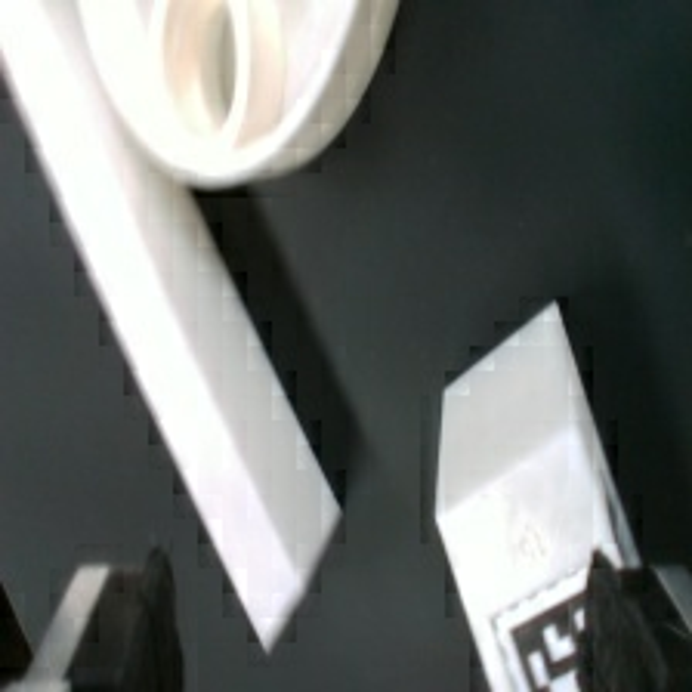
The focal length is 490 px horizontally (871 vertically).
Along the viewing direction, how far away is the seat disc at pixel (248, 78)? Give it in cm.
That's 13.0 cm.
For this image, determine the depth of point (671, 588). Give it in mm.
75 mm, roughly.
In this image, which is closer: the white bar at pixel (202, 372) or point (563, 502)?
Point (563, 502) is the nearer one.
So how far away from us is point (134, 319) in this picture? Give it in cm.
I'd say 15.5 cm.
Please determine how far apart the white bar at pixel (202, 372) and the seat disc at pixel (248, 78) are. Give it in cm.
5.1 cm or so.
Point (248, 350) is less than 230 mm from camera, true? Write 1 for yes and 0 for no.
1
